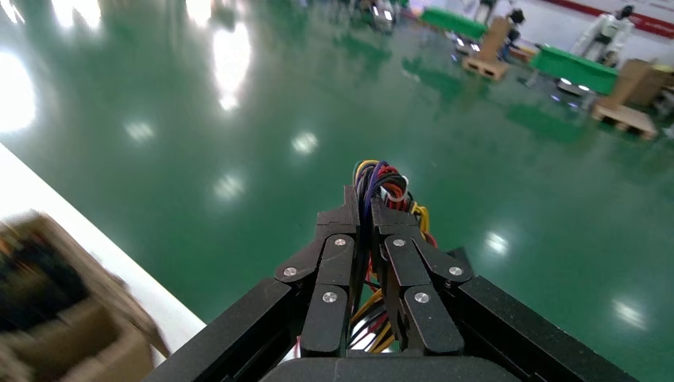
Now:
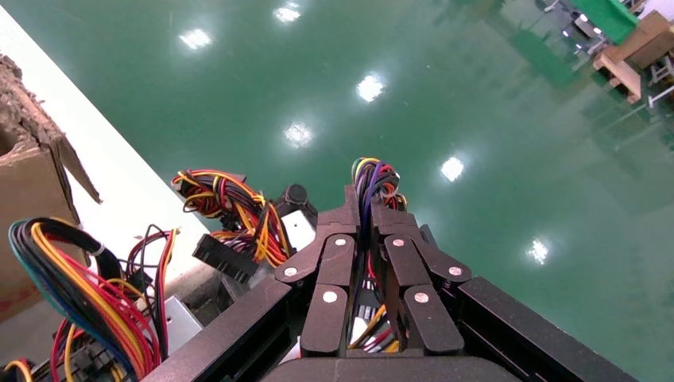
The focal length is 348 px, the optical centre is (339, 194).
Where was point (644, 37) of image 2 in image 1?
[630, 81]
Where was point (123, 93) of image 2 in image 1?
[177, 256]
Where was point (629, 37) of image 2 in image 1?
[616, 85]
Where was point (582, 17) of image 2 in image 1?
[564, 80]
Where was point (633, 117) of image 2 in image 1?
[658, 150]
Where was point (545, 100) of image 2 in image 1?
[560, 160]
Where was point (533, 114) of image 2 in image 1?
[552, 176]
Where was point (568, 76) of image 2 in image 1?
[574, 132]
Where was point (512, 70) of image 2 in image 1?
[516, 142]
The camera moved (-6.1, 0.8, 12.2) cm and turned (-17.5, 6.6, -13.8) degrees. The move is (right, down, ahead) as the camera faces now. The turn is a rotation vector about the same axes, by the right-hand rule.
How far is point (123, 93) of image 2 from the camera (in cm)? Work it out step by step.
Match in image 1: (177, 256)
Lens distortion: small
Corrected for the turn = (177, 256) rotated by (17.5, -6.6, 13.8) degrees = (126, 101)
Disparity in y = 101 - 93 = 8 px, too small to triangulate
Estimated depth ~ 144.7 cm
